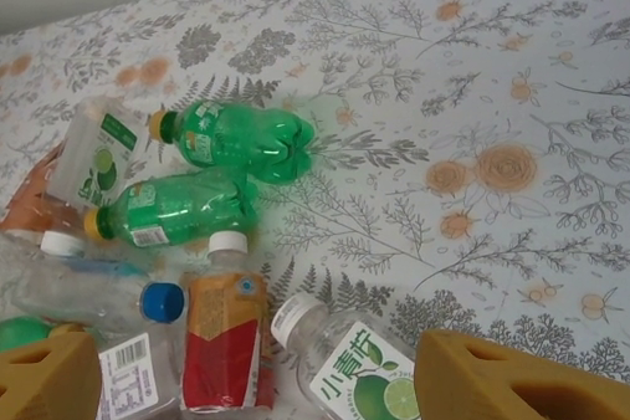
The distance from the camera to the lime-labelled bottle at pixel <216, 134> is 404 mm.
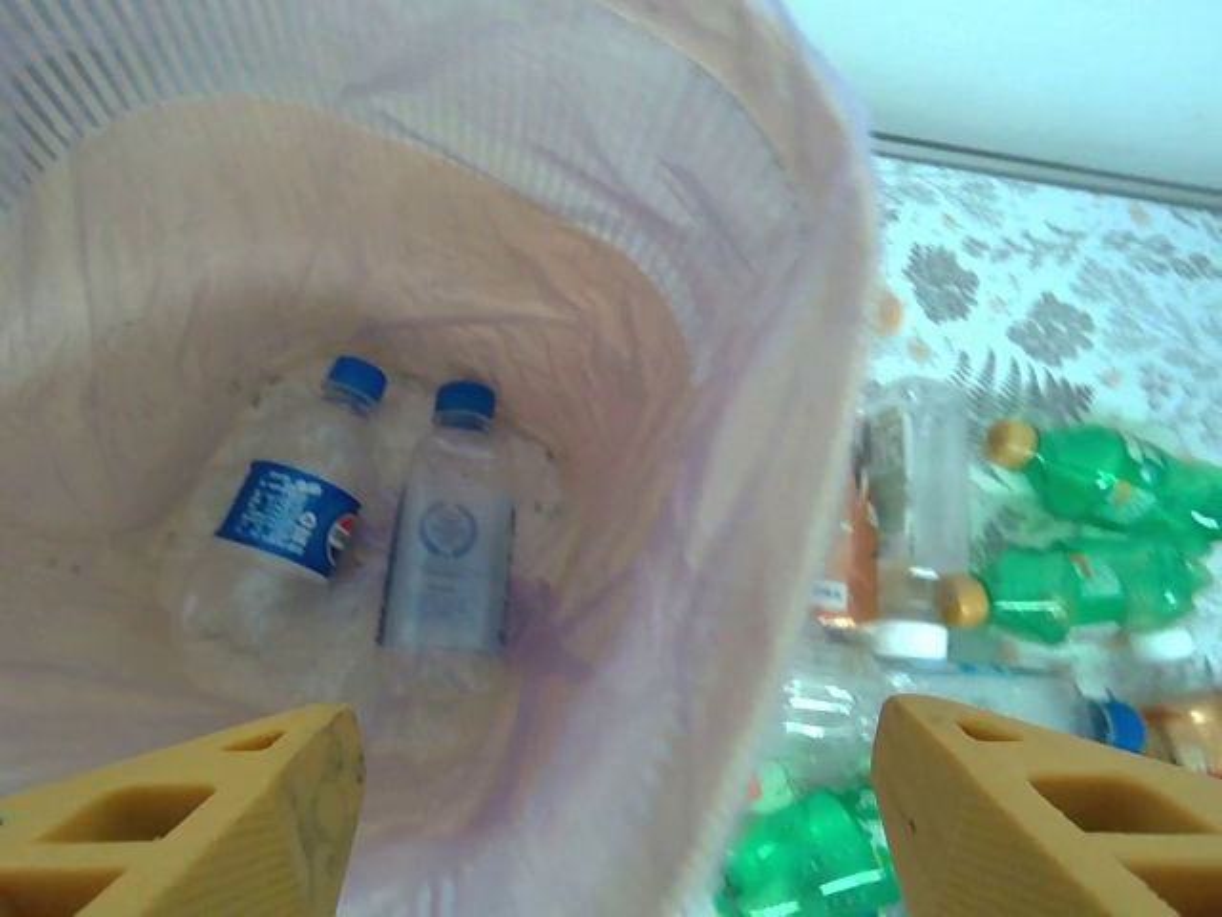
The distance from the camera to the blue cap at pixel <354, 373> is 393 mm.
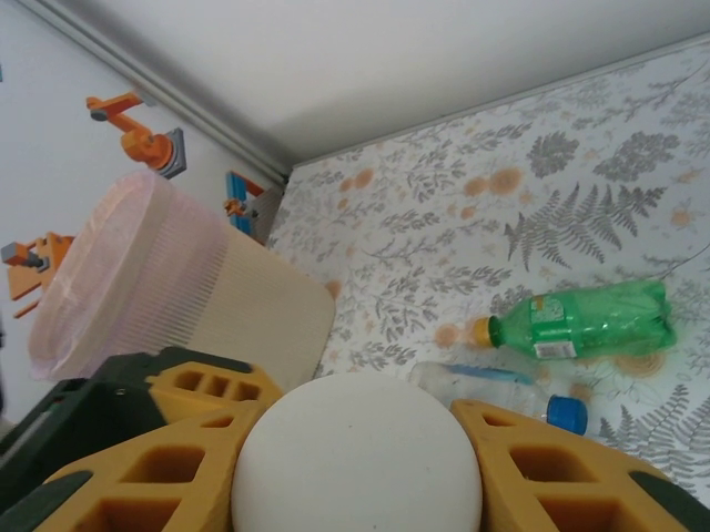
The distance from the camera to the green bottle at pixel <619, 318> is 335 mm.
